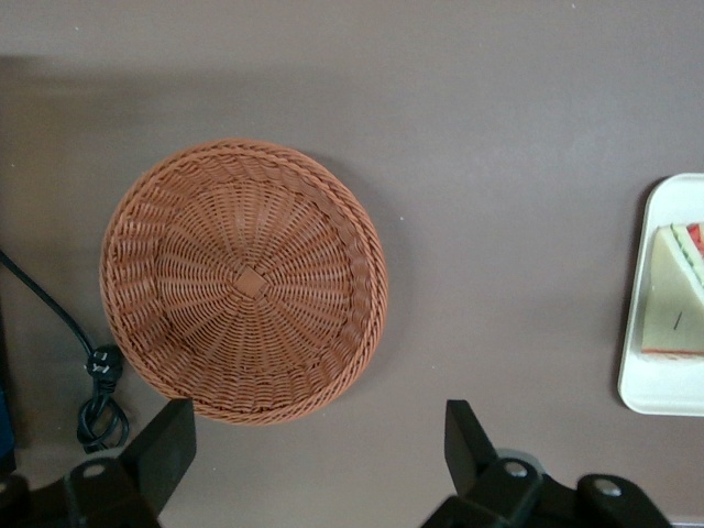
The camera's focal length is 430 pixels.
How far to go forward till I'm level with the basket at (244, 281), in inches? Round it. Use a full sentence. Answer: In the gripper's forward direction, the gap from the tips to the basket at (244, 281) measures 12 inches.
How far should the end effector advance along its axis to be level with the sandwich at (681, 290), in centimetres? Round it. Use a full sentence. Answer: Ignoring sideways offset, the sandwich at (681, 290) is ahead of the fingertips along the gripper's pointing direction by 25 centimetres.
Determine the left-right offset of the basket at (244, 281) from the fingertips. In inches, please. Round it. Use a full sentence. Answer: The lateral shift required before the jaws line up with the basket at (244, 281) is 4 inches left.
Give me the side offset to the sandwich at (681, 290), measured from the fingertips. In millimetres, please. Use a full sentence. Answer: The side offset from the fingertips to the sandwich at (681, 290) works out to 332 millimetres right.
